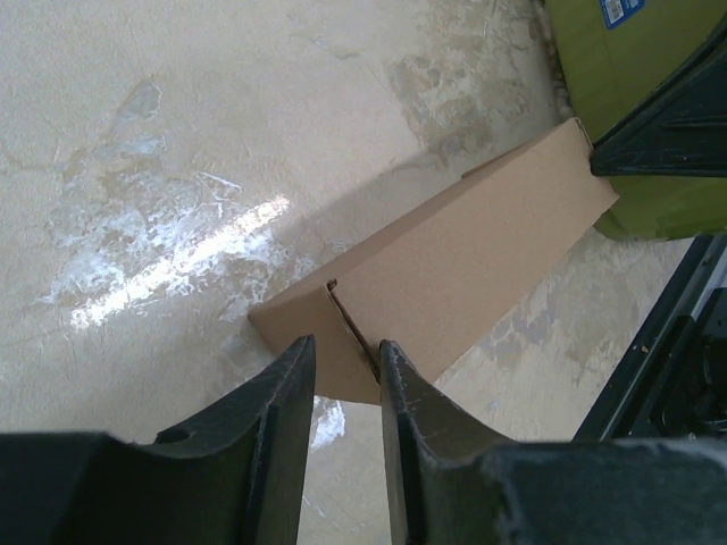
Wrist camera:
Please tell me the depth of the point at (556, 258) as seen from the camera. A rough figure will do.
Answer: 20 centimeters.
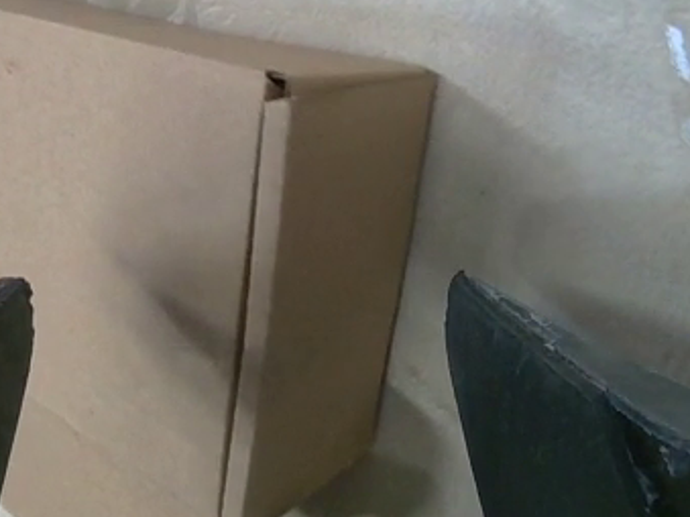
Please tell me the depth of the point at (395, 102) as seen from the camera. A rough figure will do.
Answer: 16 centimeters.
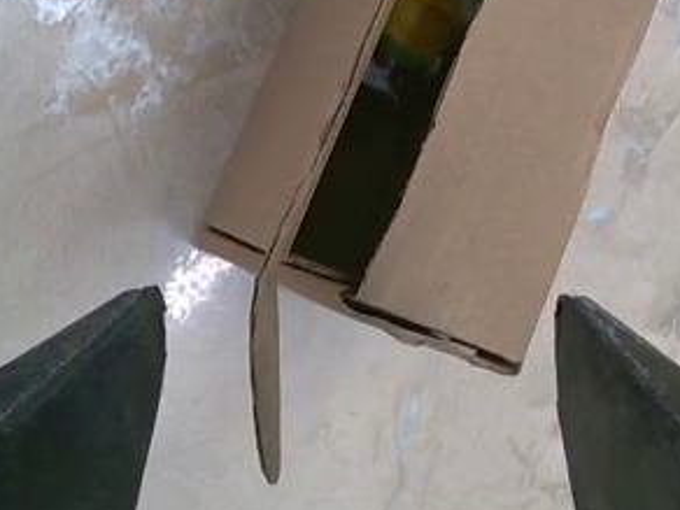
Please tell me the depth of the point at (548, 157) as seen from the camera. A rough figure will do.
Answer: 20 centimeters.
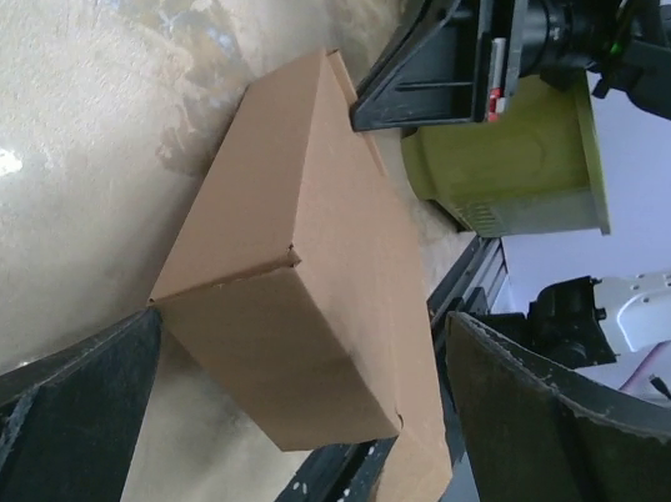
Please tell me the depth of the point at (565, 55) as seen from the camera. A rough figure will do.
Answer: 32 centimeters.
